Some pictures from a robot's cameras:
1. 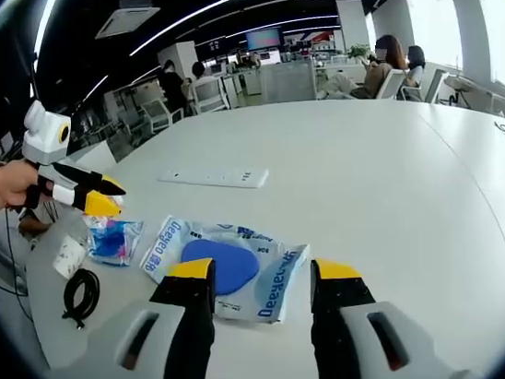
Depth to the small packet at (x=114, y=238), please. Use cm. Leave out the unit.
29.5

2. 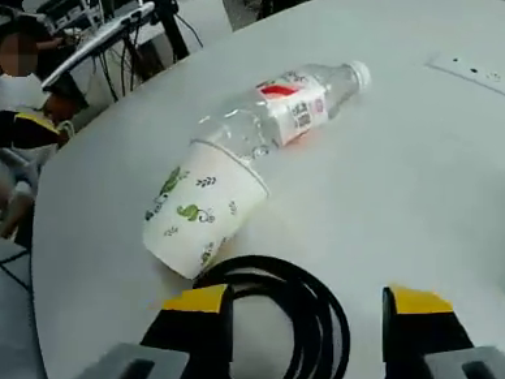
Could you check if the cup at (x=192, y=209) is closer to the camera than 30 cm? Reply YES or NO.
YES

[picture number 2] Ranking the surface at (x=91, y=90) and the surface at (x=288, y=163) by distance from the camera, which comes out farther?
surface at (x=91, y=90)

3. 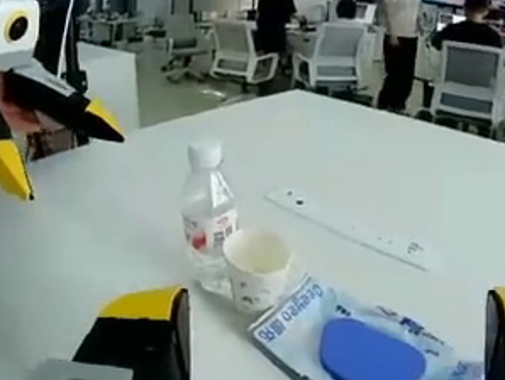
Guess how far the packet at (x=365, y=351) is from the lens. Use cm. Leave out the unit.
31.4

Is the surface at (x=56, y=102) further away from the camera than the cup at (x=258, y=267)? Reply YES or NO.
NO

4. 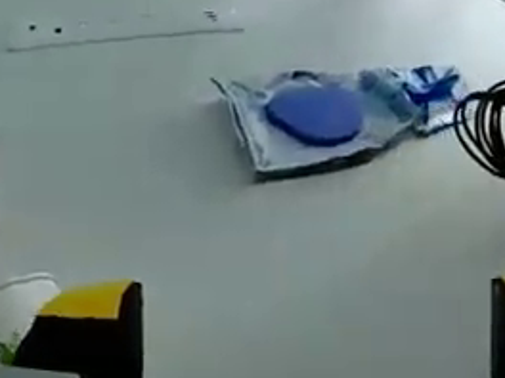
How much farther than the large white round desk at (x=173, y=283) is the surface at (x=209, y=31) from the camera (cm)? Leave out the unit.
19.2

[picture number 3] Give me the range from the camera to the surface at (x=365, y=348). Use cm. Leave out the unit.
31.7

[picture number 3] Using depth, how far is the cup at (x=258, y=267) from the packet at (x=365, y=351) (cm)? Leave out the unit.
13.5

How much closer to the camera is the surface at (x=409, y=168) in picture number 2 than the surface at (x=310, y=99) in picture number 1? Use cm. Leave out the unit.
113.7

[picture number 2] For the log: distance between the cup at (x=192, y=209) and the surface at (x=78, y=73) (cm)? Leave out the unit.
181.0

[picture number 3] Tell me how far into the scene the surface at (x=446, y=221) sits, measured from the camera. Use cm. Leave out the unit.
51.4

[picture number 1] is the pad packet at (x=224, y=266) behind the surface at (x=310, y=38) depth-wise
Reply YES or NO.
NO

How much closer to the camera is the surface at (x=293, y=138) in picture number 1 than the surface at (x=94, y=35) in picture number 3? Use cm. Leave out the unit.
433.1

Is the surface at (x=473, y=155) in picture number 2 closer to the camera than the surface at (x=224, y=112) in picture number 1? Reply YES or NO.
YES

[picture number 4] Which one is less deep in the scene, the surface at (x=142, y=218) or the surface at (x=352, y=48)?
surface at (x=142, y=218)

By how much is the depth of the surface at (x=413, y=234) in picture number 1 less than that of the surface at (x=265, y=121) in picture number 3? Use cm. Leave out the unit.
75.6

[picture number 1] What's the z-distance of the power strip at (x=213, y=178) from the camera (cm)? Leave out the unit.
42.3

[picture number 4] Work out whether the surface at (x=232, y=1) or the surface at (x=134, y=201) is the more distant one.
surface at (x=232, y=1)

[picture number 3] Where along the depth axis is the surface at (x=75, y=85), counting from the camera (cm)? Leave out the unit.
81.1

